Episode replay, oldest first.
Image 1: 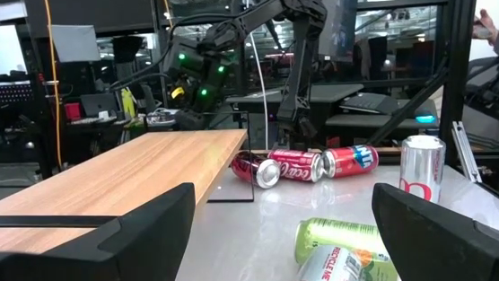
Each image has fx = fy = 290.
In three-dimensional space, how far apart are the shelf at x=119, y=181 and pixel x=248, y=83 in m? 1.03 m
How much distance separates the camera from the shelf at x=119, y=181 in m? 0.31 m
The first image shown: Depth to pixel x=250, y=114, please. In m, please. 1.21 m
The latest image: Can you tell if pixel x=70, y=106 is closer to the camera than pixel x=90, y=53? Yes
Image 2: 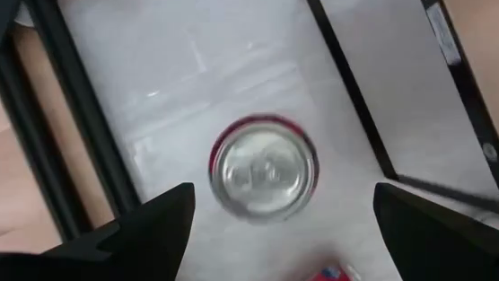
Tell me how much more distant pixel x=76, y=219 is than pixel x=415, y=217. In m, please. 0.18 m
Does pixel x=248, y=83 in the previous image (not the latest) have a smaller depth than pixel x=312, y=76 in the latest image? No
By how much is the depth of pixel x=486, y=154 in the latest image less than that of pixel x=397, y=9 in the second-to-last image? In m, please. 2.95 m
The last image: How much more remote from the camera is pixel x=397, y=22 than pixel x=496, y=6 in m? 0.14 m
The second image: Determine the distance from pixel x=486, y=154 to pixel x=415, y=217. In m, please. 0.09 m
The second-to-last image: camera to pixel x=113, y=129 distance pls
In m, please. 2.27 m
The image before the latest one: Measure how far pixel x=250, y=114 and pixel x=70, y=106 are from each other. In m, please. 2.13 m
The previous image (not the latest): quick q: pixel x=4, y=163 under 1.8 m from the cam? No
